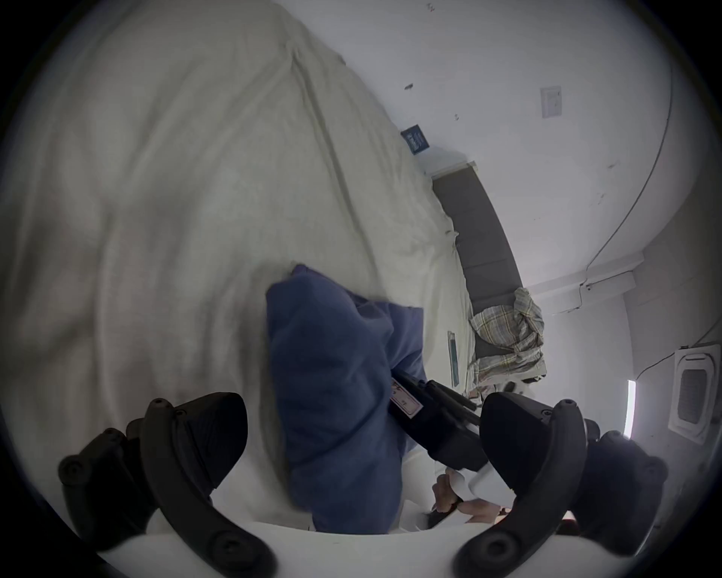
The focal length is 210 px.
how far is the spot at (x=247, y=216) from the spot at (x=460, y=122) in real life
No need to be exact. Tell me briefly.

I get 126 cm.

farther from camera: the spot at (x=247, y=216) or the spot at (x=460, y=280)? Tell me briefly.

the spot at (x=460, y=280)

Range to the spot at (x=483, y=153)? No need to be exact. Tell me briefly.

About 102 cm from the camera.

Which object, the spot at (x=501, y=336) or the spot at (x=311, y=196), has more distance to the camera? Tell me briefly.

That would be the spot at (x=501, y=336).

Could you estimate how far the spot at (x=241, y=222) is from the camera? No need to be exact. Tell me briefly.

Maybe 12 cm.

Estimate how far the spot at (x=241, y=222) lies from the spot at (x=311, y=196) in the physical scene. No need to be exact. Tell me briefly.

About 8 cm.

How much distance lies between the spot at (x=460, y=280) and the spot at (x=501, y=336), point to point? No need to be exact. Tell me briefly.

It's about 29 cm.

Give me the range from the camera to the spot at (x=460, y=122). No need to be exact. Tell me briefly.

I'd say 84 cm.

